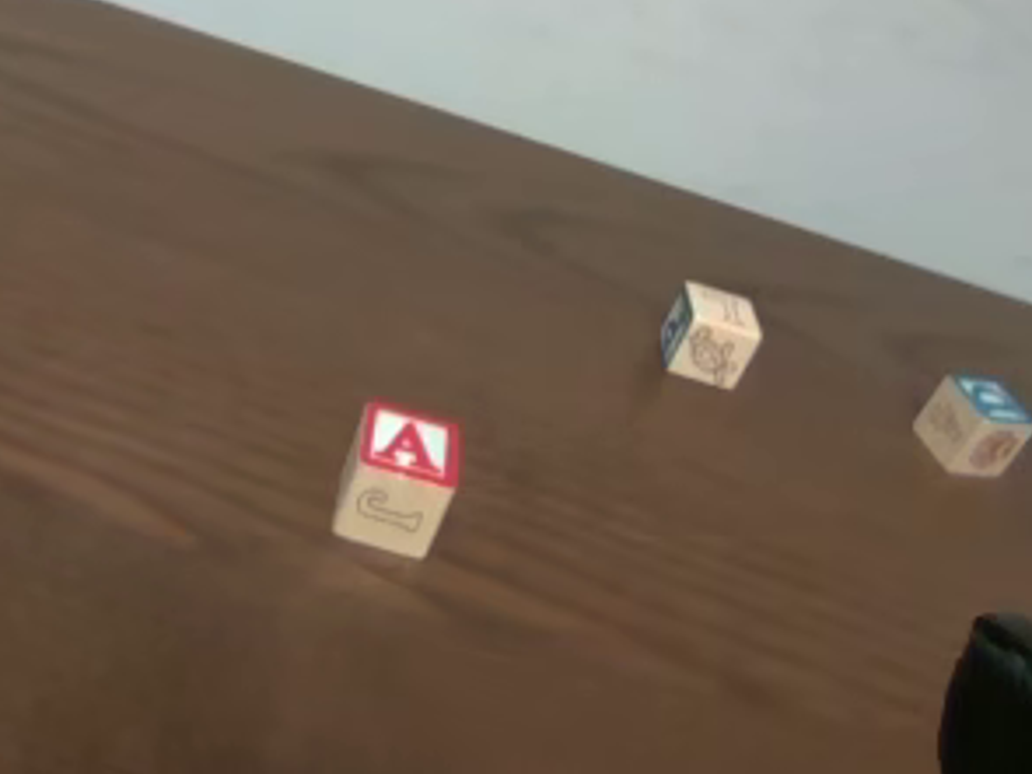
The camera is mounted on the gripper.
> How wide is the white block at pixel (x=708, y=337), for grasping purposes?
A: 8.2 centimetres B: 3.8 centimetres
B
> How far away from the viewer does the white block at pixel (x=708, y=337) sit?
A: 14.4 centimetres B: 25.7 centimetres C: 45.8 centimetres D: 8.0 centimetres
C
